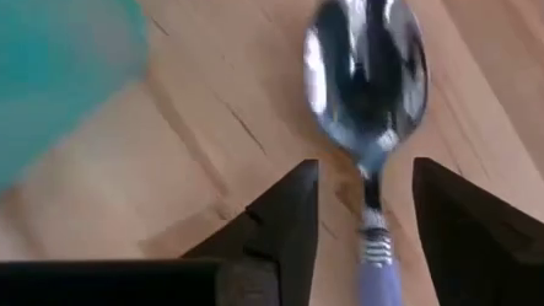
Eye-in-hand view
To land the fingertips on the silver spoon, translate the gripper 0.1 centimeters left, 2.8 centimeters up and 1.6 centimeters forward.
